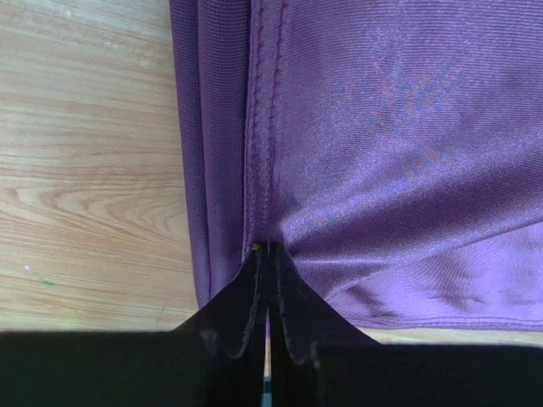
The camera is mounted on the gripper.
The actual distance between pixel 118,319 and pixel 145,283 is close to 0.045 meters.
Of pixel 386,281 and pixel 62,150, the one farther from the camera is pixel 386,281.
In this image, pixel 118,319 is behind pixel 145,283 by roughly 0.031 meters.
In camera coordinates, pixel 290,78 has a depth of 0.096 meters.
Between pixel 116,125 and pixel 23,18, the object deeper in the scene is pixel 116,125.
